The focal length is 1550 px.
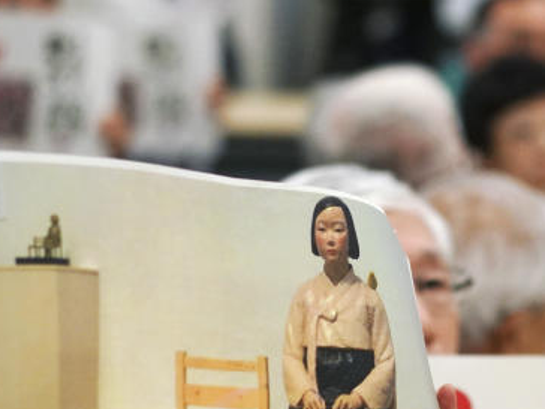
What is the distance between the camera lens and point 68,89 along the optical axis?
4010mm

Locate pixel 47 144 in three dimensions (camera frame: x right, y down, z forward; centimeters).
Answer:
(-57, -15, 405)

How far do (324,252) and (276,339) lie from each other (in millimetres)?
64

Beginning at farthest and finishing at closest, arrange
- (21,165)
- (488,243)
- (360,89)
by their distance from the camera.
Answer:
(360,89), (488,243), (21,165)

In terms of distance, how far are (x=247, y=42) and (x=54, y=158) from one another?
6.95m

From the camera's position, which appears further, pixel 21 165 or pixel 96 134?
pixel 96 134

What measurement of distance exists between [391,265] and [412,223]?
0.73m

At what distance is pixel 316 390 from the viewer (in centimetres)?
100

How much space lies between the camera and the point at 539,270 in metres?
2.04

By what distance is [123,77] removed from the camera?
488cm

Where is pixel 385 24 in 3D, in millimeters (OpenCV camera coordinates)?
(470, -747, 6480)

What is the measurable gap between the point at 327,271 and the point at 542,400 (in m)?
0.53

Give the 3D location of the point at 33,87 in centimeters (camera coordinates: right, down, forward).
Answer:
(-59, -29, 399)

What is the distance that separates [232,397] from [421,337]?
129mm

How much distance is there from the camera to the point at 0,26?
3952 mm

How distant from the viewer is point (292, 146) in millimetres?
6289

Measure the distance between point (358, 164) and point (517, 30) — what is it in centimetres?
166

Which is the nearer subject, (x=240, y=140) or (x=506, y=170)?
(x=506, y=170)

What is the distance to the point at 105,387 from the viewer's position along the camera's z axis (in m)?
1.02

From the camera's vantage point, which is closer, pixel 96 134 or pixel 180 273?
pixel 180 273

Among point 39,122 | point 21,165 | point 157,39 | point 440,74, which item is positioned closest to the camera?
point 21,165

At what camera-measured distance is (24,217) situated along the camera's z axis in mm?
1012

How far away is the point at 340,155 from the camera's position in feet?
9.57
